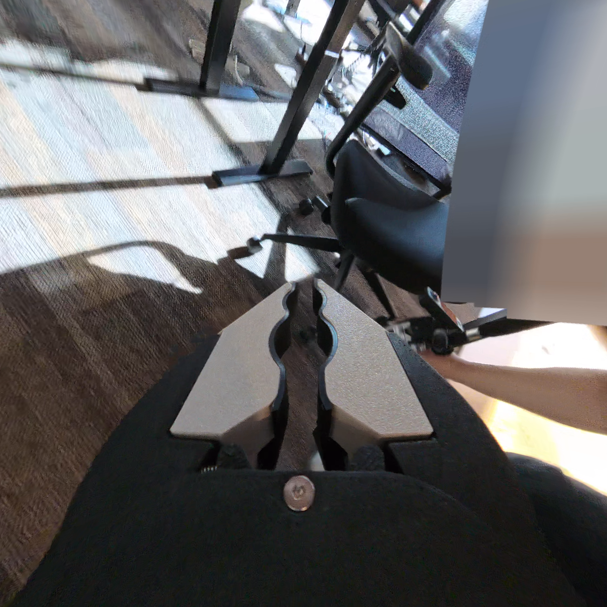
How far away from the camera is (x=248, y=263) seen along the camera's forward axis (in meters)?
0.99

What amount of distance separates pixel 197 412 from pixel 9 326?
32.20 inches

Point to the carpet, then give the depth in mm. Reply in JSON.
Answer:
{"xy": [75, 368], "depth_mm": 625}

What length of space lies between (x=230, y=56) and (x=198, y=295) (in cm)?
153.9

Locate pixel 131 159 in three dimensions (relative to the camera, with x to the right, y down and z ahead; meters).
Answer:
(-0.586, -0.491, 0.936)

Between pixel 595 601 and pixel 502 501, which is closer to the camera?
pixel 502 501

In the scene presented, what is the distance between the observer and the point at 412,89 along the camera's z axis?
0.77 m

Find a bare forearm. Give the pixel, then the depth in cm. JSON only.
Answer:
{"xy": [523, 384], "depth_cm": 43.2}

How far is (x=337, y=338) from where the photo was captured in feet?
0.31

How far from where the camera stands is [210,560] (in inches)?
1.65

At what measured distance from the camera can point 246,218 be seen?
1.08 meters

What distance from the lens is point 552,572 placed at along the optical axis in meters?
0.04

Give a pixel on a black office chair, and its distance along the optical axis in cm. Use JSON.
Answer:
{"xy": [385, 223], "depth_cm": 65.5}

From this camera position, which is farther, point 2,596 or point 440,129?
point 440,129

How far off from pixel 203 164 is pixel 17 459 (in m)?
1.04

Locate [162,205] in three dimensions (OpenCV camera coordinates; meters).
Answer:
(-0.475, -0.328, 0.917)

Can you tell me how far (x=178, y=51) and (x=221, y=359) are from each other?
72.98 inches

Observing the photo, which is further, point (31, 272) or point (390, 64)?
point (31, 272)

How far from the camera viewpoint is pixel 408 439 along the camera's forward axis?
62mm

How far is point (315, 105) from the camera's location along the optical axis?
1799 millimetres
